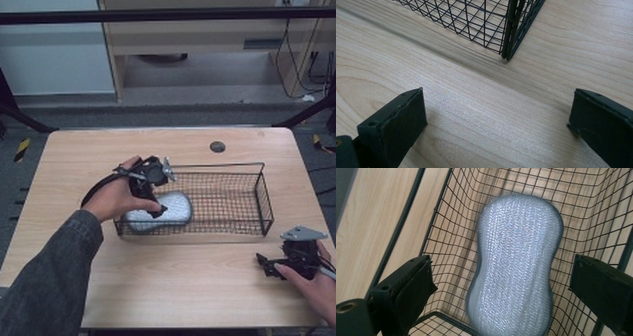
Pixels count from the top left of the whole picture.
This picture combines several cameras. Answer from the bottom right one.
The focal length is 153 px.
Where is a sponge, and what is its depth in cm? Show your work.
Pixel: (516, 269)
Edges: (477, 261), (549, 271)
Apparent span = sqrt((549 - 477)^2 + (271 - 261)^2) = 73 px
Real span ≈ 8.2 cm
Depth = focal length * real span / apparent span = 153 * 8.2 / 73 = 17.2 cm
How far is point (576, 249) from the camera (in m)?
0.178
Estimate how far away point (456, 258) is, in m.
0.219
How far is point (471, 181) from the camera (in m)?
0.220
